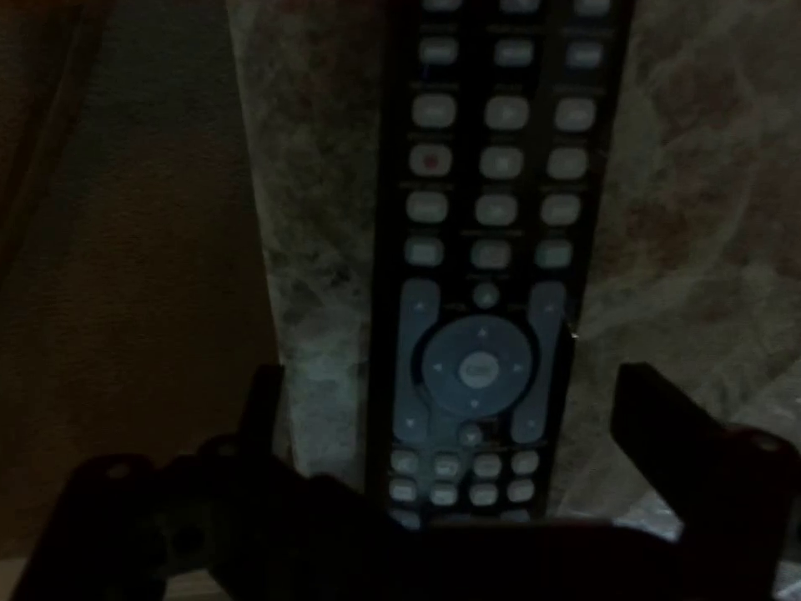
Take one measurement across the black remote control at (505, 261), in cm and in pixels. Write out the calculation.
Actual size ≈ 4.8 cm
Opposite edges: (375, 250), (587, 268)
Size in the image = √((587 - 375)² + (268 - 250)²) = 213 px
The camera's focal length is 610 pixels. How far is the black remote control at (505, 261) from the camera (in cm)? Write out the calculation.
Depth = focal length × actual size / size in the image = 610 × 4.8 / 213 = 13.7 cm
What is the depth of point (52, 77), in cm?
62.4
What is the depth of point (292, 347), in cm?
16.9
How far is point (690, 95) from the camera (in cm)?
14.8
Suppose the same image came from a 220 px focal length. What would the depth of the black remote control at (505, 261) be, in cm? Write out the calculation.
Depth = focal length × actual size / size in the image = 220 × 4.8 / 213 = 5.0 cm
